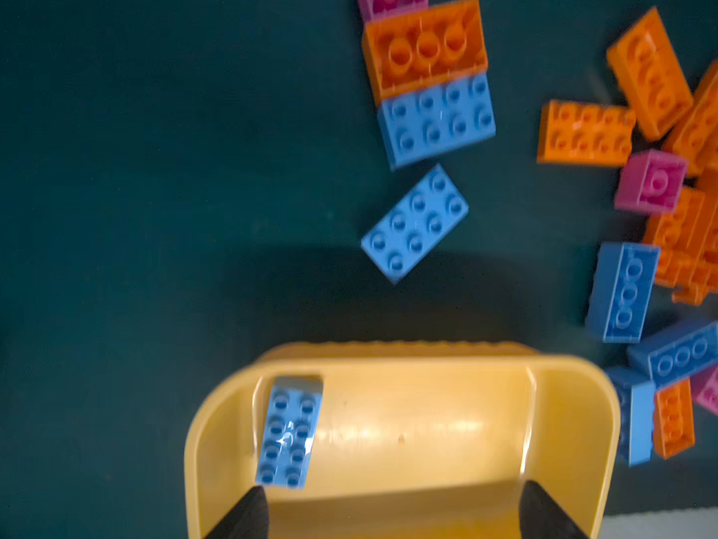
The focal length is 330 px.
In the tool frame, the blue brick at column 429, row 209 is offset from the fingertips by 2.6 cm to the right, 4.5 cm up and 14.3 cm forward.
The side offset from the fingertips to the small light-blue brick at column 628, row 261 works out to 16.7 cm to the right.
The along-axis distance from the fingertips to the lt-blue brick at column 284, row 453 works out to 9.1 cm.
In the gripper's frame, the small light-blue brick at column 628, row 261 sits relative to its pointing line, up or down, at 0.9 cm up.
The camera is separated from the small light-blue brick at column 628, row 261 by 23.2 cm.
For alignment with the lt-blue brick at column 284, row 453, the direction of travel is left.
